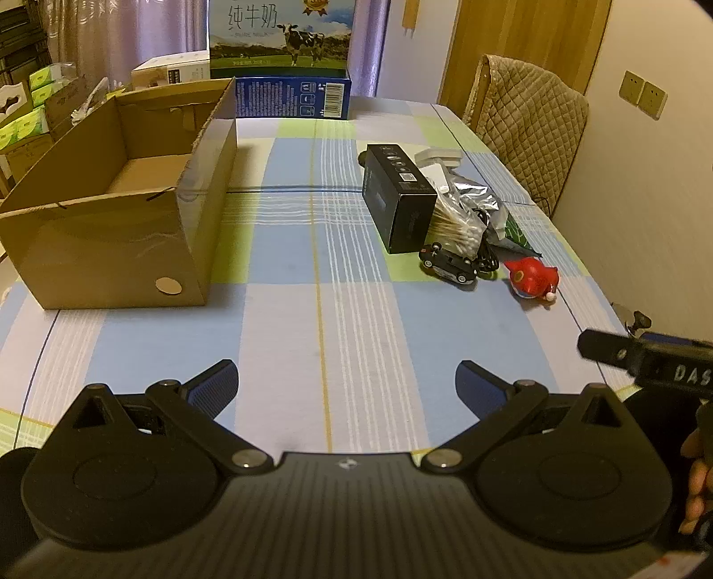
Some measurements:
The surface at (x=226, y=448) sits 6.2 cm from the camera.
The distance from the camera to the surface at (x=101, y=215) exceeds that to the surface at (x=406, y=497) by 14.8 cm.
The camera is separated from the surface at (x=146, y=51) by 114.1 cm.
